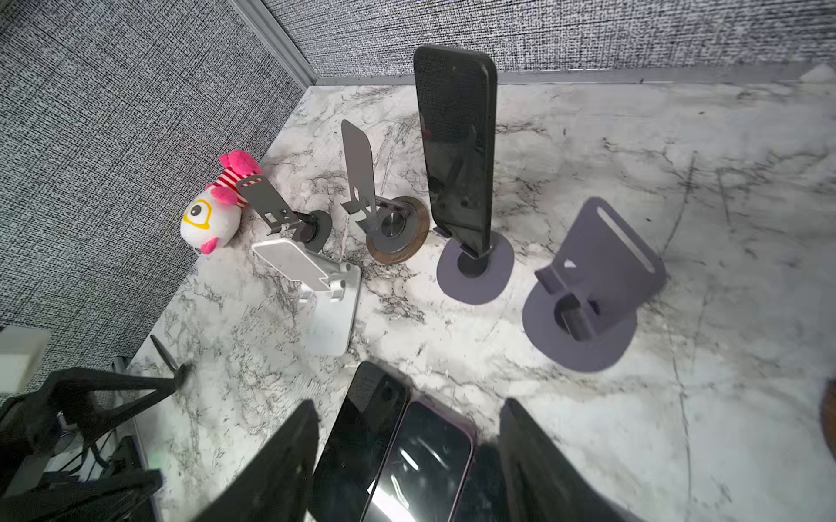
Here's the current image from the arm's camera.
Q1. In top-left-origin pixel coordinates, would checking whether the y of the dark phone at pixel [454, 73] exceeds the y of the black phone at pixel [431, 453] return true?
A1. no

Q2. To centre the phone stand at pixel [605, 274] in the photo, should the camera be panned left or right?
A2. right

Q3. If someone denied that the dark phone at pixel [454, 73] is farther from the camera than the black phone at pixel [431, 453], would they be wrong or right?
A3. right

